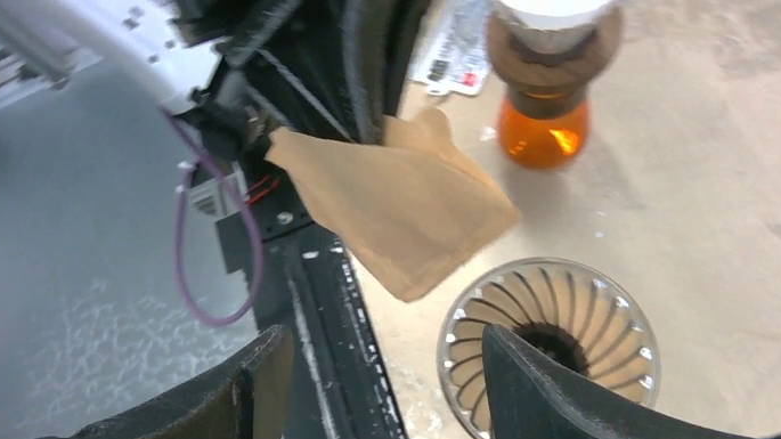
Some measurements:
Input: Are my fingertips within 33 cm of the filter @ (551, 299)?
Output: Yes
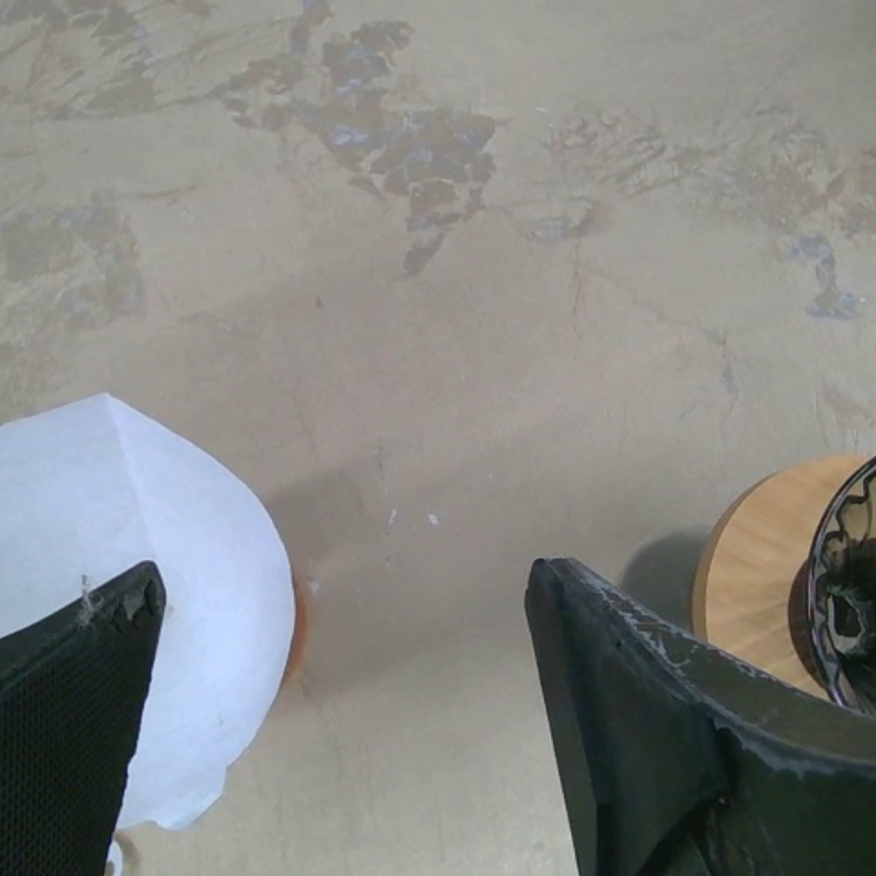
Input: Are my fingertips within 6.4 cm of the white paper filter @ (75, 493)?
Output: No
